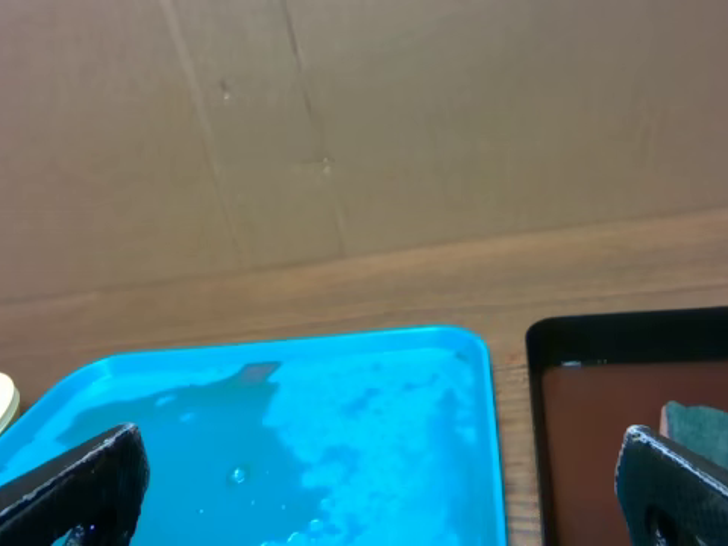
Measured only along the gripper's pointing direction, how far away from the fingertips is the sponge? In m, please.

0.132 m

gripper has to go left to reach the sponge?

no

